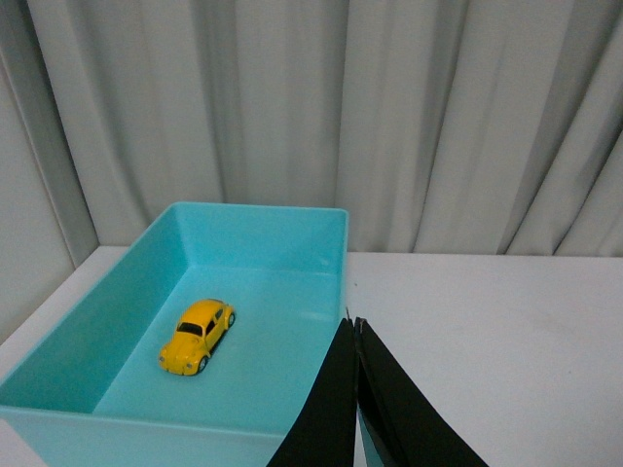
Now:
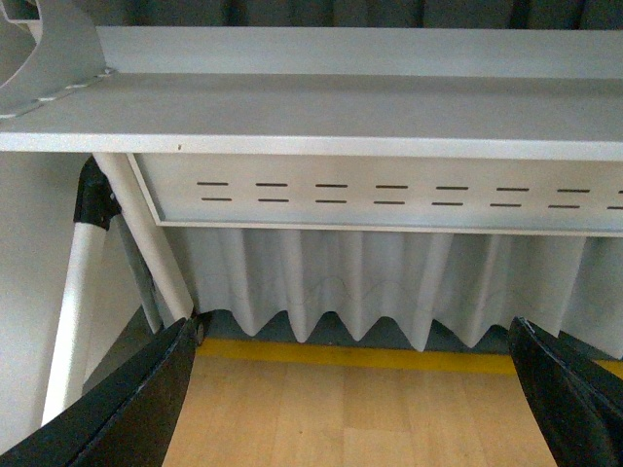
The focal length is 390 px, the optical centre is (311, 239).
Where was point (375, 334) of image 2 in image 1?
hidden
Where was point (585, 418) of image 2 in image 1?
on the gripper
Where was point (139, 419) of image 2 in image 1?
on the gripper
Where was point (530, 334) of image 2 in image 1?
on the gripper
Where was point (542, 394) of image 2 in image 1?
on the gripper
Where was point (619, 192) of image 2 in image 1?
out of view
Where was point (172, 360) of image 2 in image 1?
on the gripper
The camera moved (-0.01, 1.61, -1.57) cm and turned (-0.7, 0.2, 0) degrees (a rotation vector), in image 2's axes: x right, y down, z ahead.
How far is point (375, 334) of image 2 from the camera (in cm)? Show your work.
In image 1: hidden, so can't triangulate
Depth by eye ≈ 83.4 cm
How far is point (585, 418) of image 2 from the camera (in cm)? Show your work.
In image 1: it moves with the camera, so can't triangulate
Depth by eye ≈ 7.4 cm
